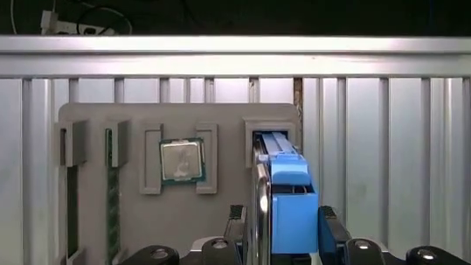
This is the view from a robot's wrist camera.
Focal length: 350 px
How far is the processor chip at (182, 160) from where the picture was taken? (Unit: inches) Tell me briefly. I'd say 11.3 in.
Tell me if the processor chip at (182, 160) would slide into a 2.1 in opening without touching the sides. Yep
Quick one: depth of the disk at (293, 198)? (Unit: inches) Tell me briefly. Roughly 6.0 in.
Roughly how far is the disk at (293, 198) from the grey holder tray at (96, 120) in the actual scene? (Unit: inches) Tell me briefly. Roughly 8.3 in.
